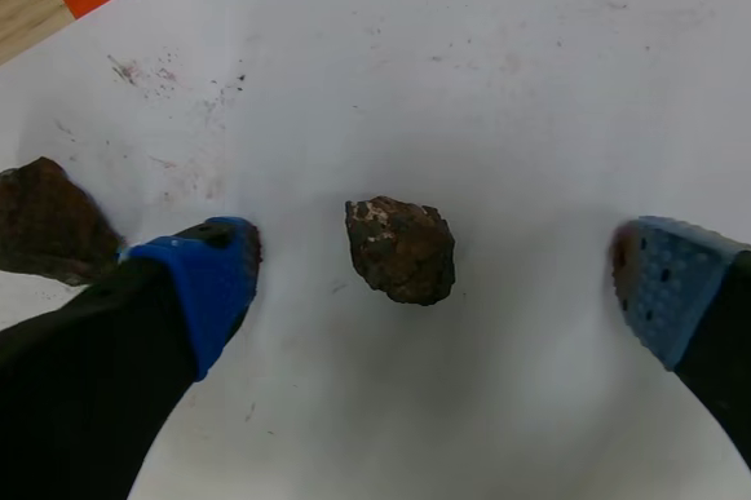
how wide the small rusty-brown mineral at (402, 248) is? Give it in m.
0.021 meters
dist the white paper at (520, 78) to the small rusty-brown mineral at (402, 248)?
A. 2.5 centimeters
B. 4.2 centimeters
B
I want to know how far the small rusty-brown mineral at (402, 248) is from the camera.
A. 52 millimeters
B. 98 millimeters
B
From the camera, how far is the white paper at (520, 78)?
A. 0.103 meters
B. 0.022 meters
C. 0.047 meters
A
